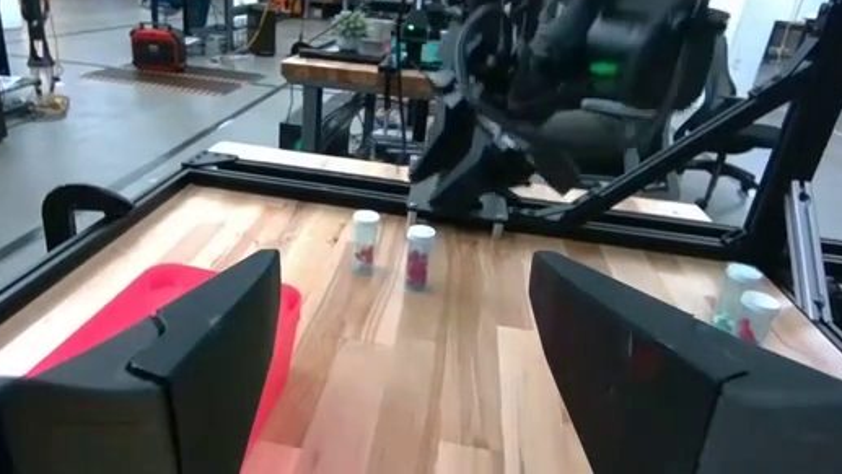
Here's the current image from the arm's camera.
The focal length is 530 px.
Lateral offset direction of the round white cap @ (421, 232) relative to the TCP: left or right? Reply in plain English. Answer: In this image, the round white cap @ (421, 232) sits on the gripper's right.
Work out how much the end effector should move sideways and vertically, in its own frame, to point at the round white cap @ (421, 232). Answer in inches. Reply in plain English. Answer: To line the gripper up with the round white cap @ (421, 232) in its own frame, it should move 1.7 inches right and 6.9 inches down.
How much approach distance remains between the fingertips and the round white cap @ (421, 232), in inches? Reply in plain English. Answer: The gripper's remaining advance to be level with the round white cap @ (421, 232) is 15.6 inches.
